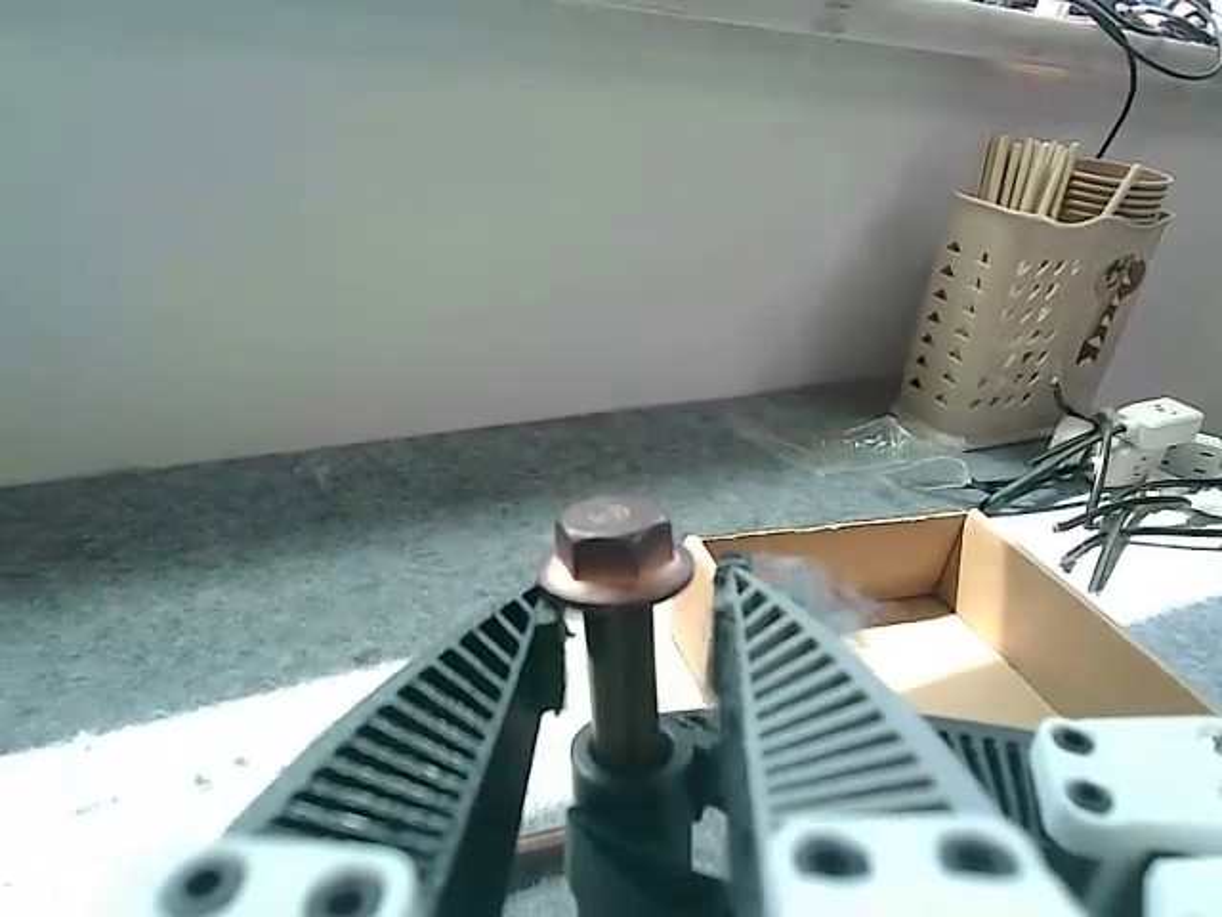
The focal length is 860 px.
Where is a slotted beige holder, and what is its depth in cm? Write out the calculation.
Pixel: (1028, 300)
Opposite edges: (976, 445), (1059, 223)
Apparent size = √((1059 − 976)² + (445 − 223)²) = 237 px
Actual size ≈ 15.0 cm
Distance = focal length × actual size ÷ apparent size = 860 × 15.0 ÷ 237 = 54.4 cm
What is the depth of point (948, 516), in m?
0.405
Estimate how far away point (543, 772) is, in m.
0.306
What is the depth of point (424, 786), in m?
0.091
